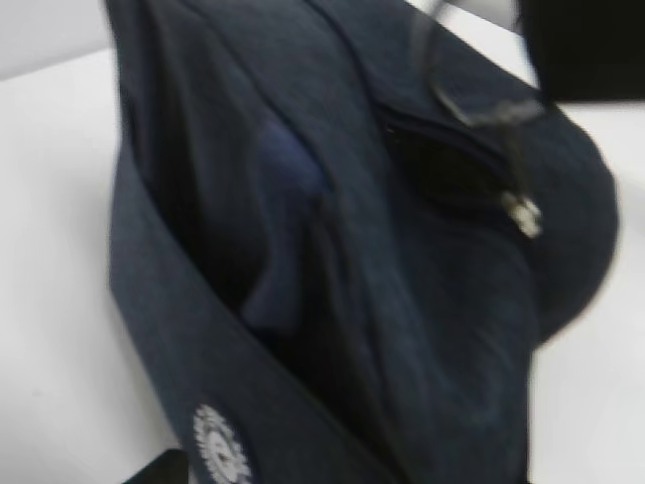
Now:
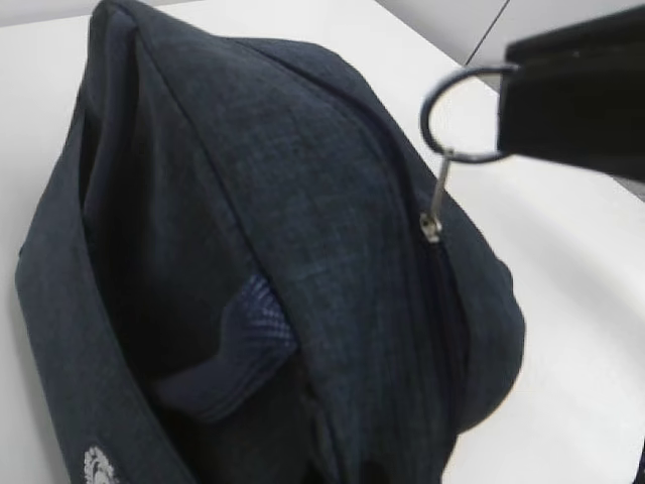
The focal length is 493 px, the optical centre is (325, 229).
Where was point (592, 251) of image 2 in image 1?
out of view
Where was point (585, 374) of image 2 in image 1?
out of view
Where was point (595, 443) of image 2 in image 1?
out of view
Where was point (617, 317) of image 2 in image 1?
out of view
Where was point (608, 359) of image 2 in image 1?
out of view
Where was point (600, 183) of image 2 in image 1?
out of view
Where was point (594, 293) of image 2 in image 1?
out of view
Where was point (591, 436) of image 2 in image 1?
out of view
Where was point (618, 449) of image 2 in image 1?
out of view
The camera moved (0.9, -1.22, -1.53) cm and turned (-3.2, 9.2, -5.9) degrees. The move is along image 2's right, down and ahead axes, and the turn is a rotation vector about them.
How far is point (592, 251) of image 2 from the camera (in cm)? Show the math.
Match in image 1: out of view, so can't triangulate
Depth ≈ 48.3 cm
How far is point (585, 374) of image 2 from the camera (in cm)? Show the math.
Match in image 1: out of view, so can't triangulate
Depth ≈ 40.5 cm
